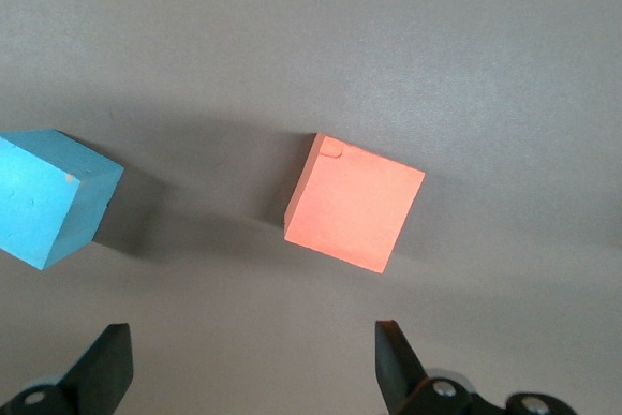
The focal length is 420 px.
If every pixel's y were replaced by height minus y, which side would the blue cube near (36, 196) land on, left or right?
Left
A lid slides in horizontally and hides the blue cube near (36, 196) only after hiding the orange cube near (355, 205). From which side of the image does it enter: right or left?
Right
